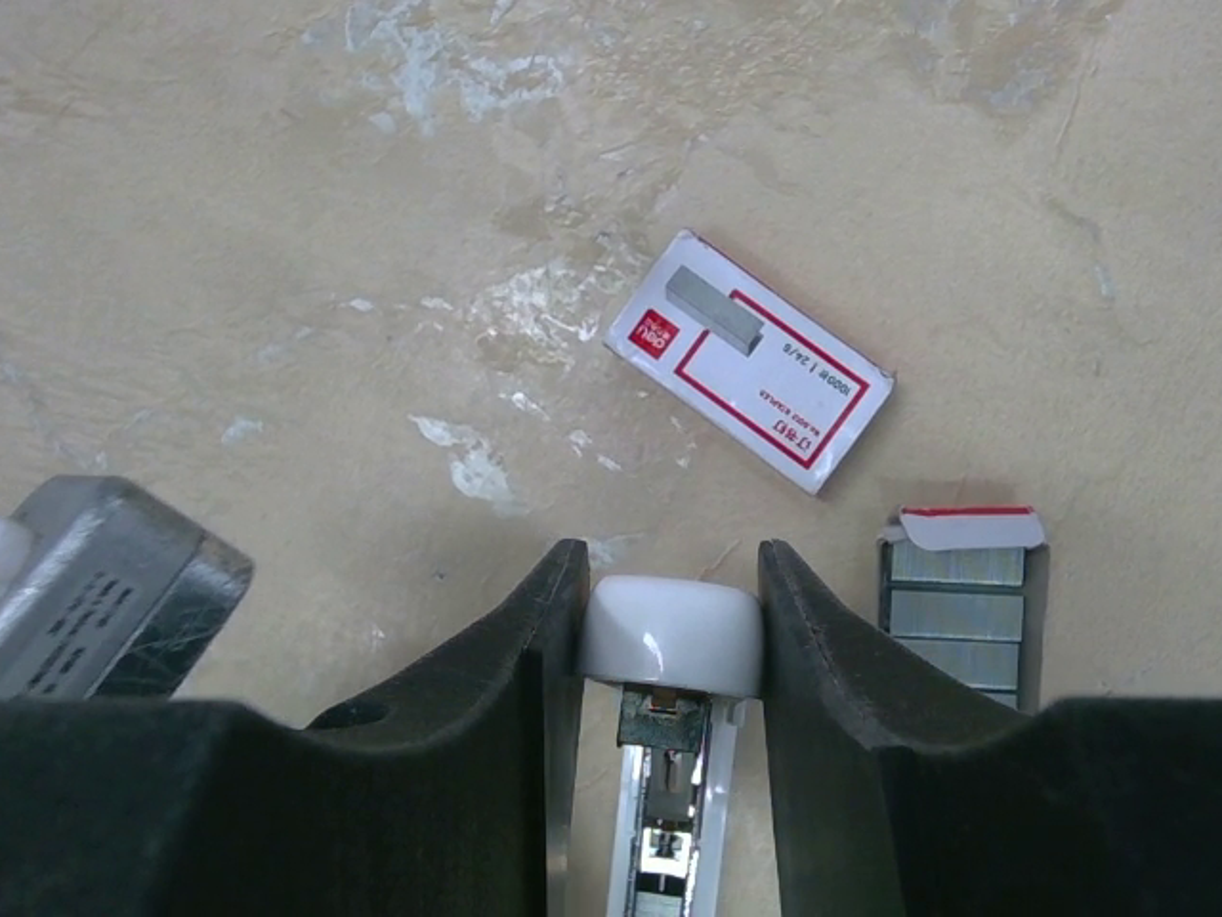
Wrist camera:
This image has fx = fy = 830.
> narrower than 2 cm, the red-and-white staple box?
No
> If you measured from the camera, would the red-and-white staple box or the grey perforated metal block be closer?
The grey perforated metal block
> Estimate, in the real 3D scene, the distance from the staples at column 961, row 616 to the red-and-white staple box at column 751, row 358. In cm, please.
8.7 cm
> distance camera the staples
In cm, please.
21.8 cm
> What's the span of the red-and-white staple box along its longest direction, in cm?
6.9 cm
